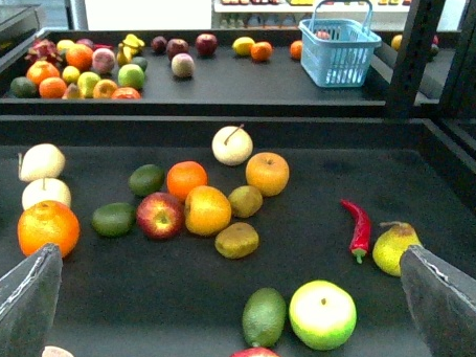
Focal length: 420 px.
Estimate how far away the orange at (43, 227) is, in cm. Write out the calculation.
Real size ~ 9.3 cm
Edge pixels: (18, 227), (80, 229)
Size in pixels = sqrt((80 - 18)**2 + (229 - 227)**2) = 62 px
Distance = focal length * real size / size in pixels = 420 * 9.3 / 62 = 63.0 cm
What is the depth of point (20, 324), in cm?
8.0
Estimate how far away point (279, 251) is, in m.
0.693
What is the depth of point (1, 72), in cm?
127.1
